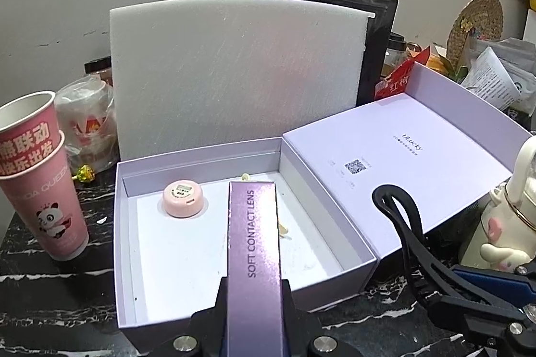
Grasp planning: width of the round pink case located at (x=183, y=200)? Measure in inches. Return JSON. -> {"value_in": 2.0}
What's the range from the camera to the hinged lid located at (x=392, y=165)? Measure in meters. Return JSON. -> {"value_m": 0.304}
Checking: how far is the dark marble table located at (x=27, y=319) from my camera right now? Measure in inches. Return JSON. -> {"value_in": 9.1}
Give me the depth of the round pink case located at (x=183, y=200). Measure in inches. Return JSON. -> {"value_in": 13.3}
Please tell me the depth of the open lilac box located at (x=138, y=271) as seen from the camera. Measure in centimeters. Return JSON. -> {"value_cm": 28.6}
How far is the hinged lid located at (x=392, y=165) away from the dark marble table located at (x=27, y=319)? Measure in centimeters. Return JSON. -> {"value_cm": 43.7}
